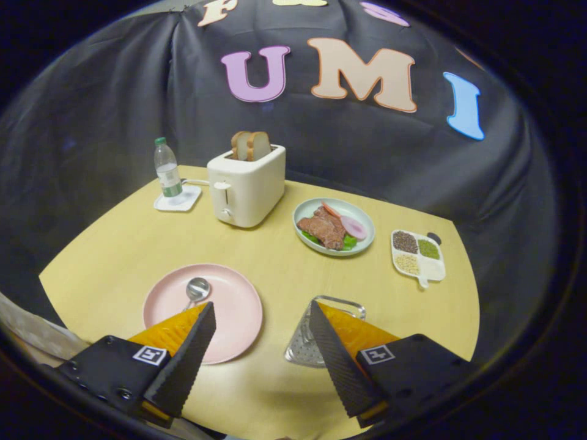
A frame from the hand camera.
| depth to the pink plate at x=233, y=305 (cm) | 29.7 |
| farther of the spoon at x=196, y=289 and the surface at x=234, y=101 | surface at x=234, y=101 |
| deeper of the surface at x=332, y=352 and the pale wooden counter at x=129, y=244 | pale wooden counter at x=129, y=244 |
